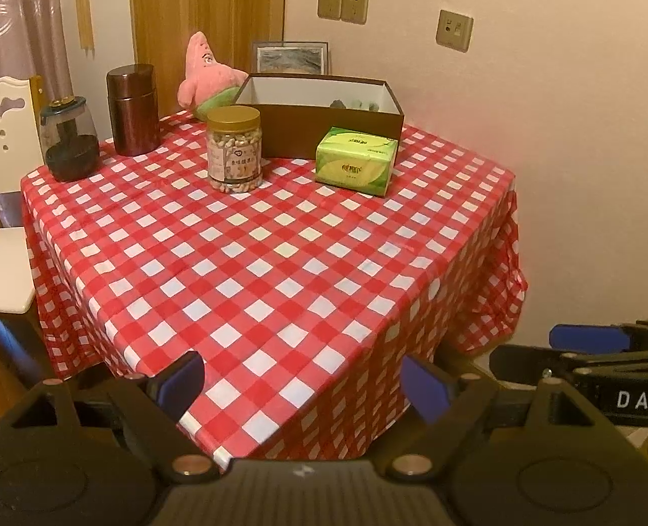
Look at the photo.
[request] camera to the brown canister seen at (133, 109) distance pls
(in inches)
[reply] 26.6 inches.
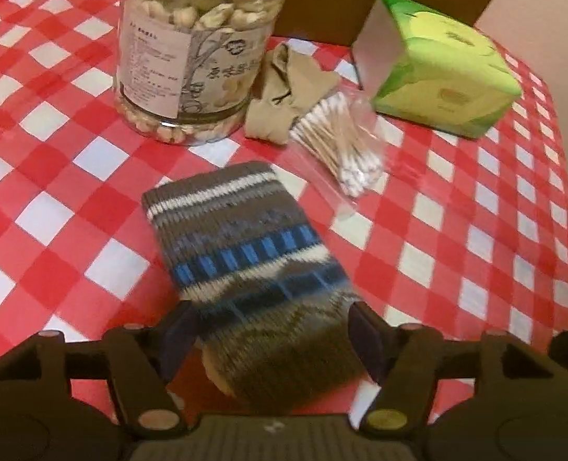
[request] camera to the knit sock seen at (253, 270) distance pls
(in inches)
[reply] 7.7 inches.
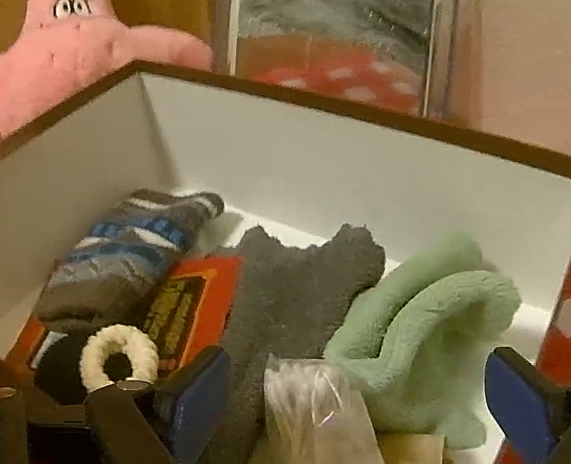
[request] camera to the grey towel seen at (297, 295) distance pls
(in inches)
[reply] 13.0 inches.
